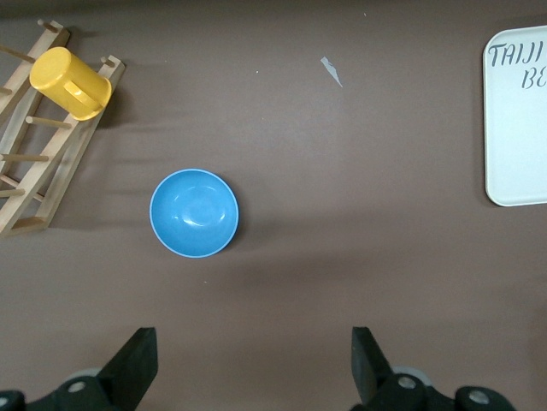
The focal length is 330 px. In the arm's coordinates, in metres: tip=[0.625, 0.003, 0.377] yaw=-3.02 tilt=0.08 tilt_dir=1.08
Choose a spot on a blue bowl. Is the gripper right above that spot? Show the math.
Blue bowl: pixel (194, 213)
Going straight down, the gripper lands at: (281, 211)
Gap right in the picture ≈ -0.138 m
Gap up in the picture ≈ 0.000 m
Picture right, in the arm's axes = (cos(yaw), sin(yaw)) = (cos(-3.02), sin(-3.02)) = (-0.993, -0.121)
Picture up, in the arm's axes = (-sin(yaw), cos(yaw)) = (0.121, -0.993)
Move = gap right × picture right + gap up × picture up = -0.138 × (-0.993, -0.121) + 0.000 × (0.121, -0.993) = (0.137, 0.017) m
Target = tip + move = (0.625, 0.003) + (0.137, 0.017) = (0.762, 0.020) m
Length of the move = √(0.137² + 0.017²) = 0.138 m
Lined up (within 0.02 m)? 0.138 ≥ 0.02, so no
